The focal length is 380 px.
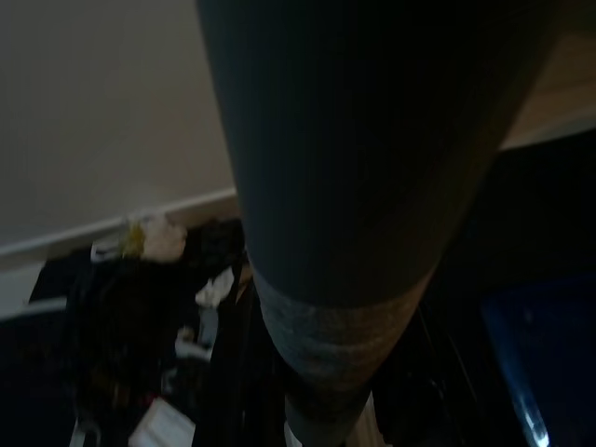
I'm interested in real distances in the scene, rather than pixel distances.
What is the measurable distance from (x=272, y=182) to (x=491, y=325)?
0.728m

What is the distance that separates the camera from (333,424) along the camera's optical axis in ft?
0.270

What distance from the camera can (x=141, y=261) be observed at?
0.864m

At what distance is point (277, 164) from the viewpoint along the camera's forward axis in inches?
1.73

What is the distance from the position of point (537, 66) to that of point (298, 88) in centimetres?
2.4

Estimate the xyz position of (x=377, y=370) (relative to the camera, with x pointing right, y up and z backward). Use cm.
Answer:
(1.5, -2.8, -7.1)

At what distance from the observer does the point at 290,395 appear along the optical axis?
7.6cm

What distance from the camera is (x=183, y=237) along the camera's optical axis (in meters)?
0.955

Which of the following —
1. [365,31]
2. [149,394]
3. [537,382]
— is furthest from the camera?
[149,394]

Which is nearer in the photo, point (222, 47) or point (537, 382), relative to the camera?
point (222, 47)

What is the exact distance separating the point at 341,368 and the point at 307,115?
4.2 centimetres

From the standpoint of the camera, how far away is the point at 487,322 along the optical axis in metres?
0.670

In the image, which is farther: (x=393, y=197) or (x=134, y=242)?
(x=134, y=242)

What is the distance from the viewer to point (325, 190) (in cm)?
4.3

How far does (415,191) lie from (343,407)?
53 mm

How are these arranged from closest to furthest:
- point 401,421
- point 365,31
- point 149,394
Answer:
1. point 365,31
2. point 401,421
3. point 149,394

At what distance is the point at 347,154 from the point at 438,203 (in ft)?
0.041

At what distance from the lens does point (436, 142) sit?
3.9 cm

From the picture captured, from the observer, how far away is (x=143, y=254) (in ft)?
2.897

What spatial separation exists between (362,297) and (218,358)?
0.030m

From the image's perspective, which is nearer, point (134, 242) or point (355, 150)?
point (355, 150)

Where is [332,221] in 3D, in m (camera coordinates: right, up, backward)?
(0.004, 0.000, -0.045)

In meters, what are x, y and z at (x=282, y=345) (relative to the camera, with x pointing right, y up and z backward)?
(-0.003, -0.021, -0.064)
